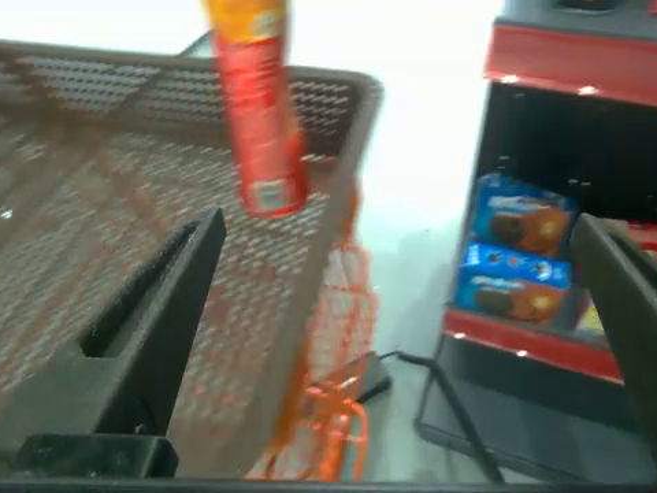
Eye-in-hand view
From the lens, the spot at (315, 203) is about 41 cm away.
From the lens, the spot at (602, 203) is about 68 cm away.
From the lens, the spot at (63, 125) is about 50 cm away.
From the lens, the spot at (208, 104) is about 44 cm away.
From the lens, the spot at (97, 92) is about 46 cm away.
